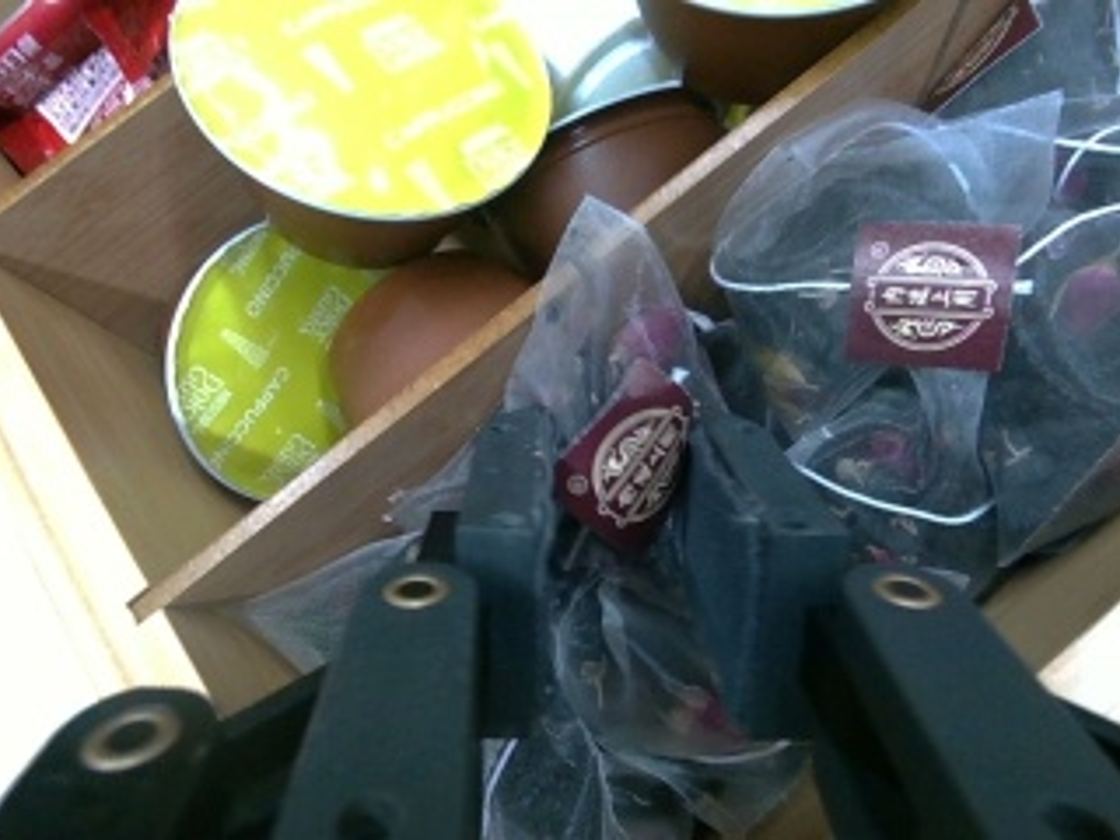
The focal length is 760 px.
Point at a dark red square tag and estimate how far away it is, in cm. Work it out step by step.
Location: (932, 288)
Edges: (926, 364), (937, 224)
Apparent span = √((937 - 926)² + (364 - 224)²) = 140 px
Actual span ≈ 1.9 cm
Distance = focal length × actual span / apparent span = 760 × 1.9 / 140 = 10.3 cm
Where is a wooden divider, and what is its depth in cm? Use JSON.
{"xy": [386, 467], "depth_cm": 10.3}
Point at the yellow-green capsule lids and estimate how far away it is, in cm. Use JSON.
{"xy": [365, 92], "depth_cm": 10.6}
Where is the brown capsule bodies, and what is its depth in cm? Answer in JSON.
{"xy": [411, 316], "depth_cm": 12.2}
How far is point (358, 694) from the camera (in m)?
0.05
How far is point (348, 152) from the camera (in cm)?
10.2
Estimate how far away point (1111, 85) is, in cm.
10.6
